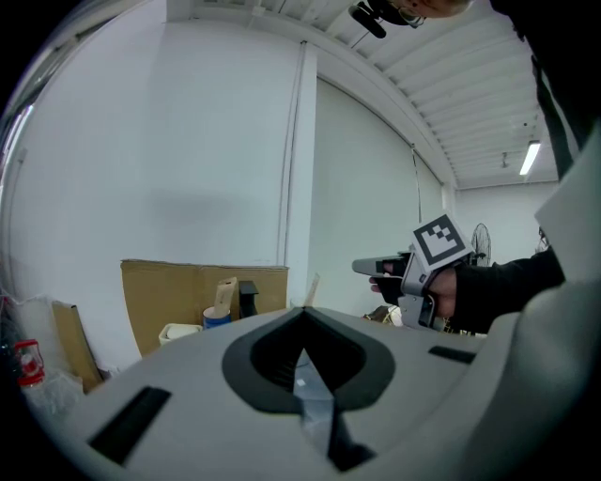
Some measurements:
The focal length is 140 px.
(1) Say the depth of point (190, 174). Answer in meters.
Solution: 0.397
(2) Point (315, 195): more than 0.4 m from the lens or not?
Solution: yes
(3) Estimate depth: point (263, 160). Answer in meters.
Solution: 0.517
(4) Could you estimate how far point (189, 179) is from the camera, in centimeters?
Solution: 39.7
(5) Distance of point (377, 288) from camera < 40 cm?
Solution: yes
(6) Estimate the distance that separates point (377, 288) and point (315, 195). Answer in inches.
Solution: 26.1
